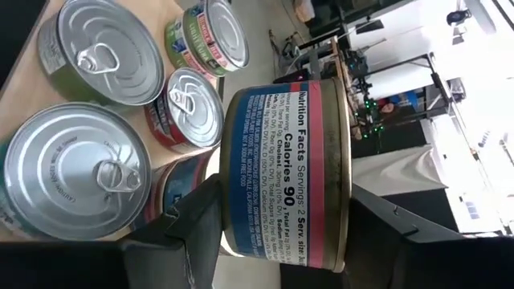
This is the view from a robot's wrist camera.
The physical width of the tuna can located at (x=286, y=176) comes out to 4 centimetres.
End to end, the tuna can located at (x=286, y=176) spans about 7 centimetres.
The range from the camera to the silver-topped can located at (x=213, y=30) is 27 centimetres.
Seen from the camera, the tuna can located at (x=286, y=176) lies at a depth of 9 centimetres.
